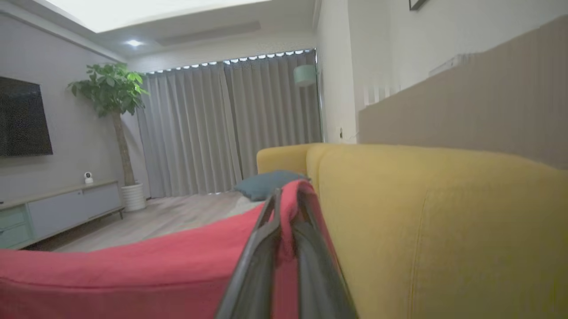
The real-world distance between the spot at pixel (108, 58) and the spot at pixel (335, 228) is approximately 405 centimetres.
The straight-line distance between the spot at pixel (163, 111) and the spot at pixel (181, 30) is 127 centimetres.
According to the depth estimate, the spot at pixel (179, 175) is 373 centimetres from the camera.
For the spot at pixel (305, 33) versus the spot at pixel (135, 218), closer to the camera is the spot at pixel (135, 218).
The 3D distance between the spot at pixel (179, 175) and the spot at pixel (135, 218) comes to 122 centimetres.
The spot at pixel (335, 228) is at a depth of 80 centimetres.
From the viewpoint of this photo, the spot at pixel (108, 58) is 307 centimetres away.
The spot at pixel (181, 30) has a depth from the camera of 295 centimetres.
